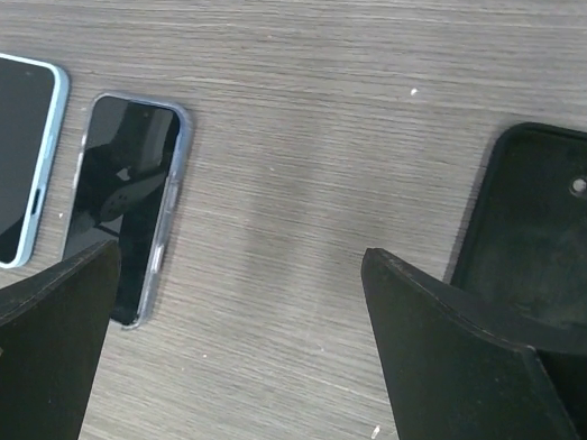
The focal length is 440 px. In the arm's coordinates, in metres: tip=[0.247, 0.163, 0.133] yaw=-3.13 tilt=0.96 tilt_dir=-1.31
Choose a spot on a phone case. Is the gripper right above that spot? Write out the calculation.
Phone case: at (532, 249)
Where the gripper would land: (306, 244)
Gap right in the image ≈ 0.117 m
Gap up in the image ≈ 0.000 m
Image right, in the arm's axes = (cos(yaw), sin(yaw)) = (cos(-3.13), sin(-3.13)) = (-1.000, -0.012)
Image up, in the arm's axes = (-sin(yaw), cos(yaw)) = (0.012, -1.000)
Move = gap right × image right + gap up × image up = 0.117 × (-1.000, -0.012) + 0.000 × (0.012, -1.000) = (-0.117, -0.001) m
Target = tip + move = (0.247, 0.163) + (-0.117, -0.001) = (0.130, 0.162) m
Distance to move = √((-0.117)² + (-0.001)²) = 0.117 m
Lined up (within 0.02 m)? 0.117 ≥ 0.02, so no
